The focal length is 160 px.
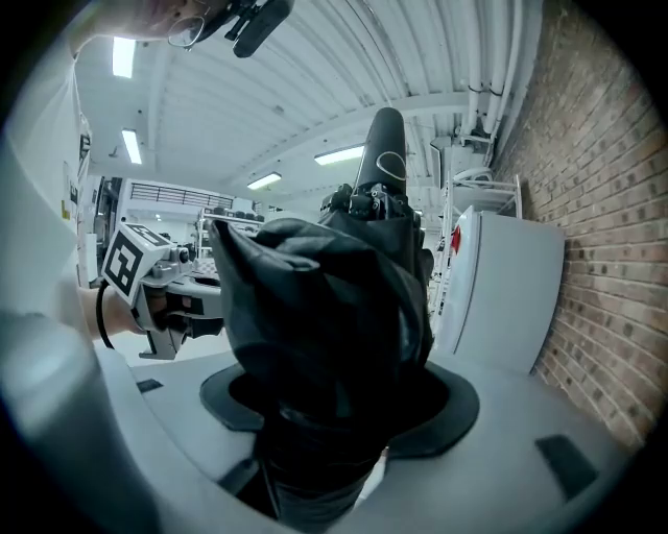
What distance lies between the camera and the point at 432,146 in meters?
1.483

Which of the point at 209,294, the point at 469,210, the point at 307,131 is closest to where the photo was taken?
the point at 209,294

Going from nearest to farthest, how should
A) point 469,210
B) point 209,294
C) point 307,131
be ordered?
1. point 209,294
2. point 469,210
3. point 307,131

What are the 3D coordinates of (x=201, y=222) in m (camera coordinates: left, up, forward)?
(3.452, 1.111, 3.280)

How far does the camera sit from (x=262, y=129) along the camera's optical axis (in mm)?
1755

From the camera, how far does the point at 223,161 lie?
2470 mm

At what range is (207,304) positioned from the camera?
13.8 centimetres

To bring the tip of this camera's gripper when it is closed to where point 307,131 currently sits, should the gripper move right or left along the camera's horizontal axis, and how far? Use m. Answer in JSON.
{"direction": "left", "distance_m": 0.390}

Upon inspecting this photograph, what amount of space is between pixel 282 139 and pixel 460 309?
2967 millimetres

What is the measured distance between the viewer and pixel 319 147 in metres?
2.205

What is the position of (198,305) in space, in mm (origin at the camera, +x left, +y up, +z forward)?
(145, -42, 134)

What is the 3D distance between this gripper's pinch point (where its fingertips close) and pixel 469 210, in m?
0.889

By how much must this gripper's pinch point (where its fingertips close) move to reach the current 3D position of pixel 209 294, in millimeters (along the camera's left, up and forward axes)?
(125, 22, 32)

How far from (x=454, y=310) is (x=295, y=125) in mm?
2673

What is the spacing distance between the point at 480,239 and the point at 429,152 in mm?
2283

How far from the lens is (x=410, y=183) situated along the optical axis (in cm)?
285.5

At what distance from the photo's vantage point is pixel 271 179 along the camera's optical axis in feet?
9.288

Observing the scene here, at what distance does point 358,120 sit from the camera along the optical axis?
1391mm

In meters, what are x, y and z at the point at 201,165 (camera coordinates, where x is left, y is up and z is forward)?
(2.897, 2.181, 2.451)

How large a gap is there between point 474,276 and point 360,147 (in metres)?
1.837

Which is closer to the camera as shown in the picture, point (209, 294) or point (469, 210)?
point (209, 294)

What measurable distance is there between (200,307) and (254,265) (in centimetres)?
14.0

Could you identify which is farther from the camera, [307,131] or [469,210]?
[307,131]

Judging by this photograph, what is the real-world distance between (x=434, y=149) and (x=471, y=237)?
5.632 ft

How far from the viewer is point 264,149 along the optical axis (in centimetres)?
226.3
